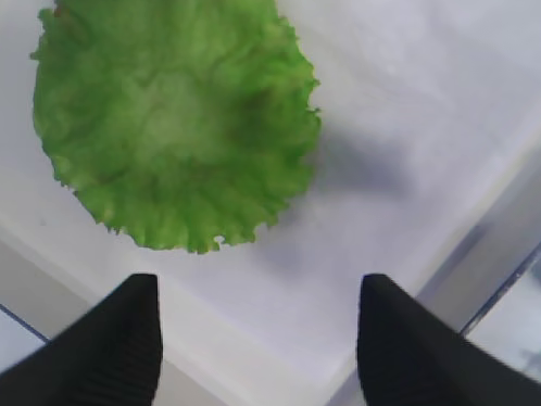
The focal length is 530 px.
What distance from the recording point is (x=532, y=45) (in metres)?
0.172

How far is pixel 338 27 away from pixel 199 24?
49 millimetres

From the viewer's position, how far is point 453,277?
20.2 centimetres

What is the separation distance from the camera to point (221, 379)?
0.248 metres

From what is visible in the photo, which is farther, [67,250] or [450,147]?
[67,250]

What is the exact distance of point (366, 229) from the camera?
20.6cm

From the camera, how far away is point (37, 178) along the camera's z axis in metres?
0.245

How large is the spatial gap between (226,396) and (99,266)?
3.34 inches

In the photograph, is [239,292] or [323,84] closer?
[323,84]

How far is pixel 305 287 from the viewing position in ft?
0.724

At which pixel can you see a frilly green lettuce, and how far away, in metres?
(176, 94), 0.194 metres

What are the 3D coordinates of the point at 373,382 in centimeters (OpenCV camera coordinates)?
(2.1, 3.7, 11.0)

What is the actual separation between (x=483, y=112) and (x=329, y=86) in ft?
0.176

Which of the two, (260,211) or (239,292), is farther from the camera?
(239,292)

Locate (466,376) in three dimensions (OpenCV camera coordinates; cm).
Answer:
(2.8, 2.5, 7.6)

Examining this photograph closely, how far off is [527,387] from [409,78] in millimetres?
131

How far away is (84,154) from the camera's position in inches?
8.24

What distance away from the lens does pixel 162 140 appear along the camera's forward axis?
0.200 meters
